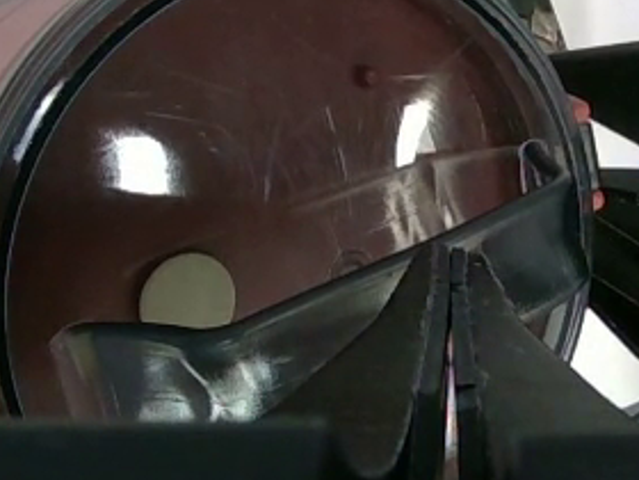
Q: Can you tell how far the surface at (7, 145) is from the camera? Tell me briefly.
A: In this image, the depth of the surface at (7, 145) is roughly 0.159 m.
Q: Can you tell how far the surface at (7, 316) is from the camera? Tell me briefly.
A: In this image, the depth of the surface at (7, 316) is roughly 0.167 m.
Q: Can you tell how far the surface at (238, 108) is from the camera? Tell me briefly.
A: In this image, the depth of the surface at (238, 108) is roughly 0.188 m.
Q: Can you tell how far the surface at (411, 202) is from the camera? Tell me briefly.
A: In this image, the depth of the surface at (411, 202) is roughly 0.207 m.
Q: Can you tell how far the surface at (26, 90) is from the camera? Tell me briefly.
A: In this image, the depth of the surface at (26, 90) is roughly 0.158 m.
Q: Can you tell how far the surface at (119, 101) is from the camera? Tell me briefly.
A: In this image, the depth of the surface at (119, 101) is roughly 0.174 m.
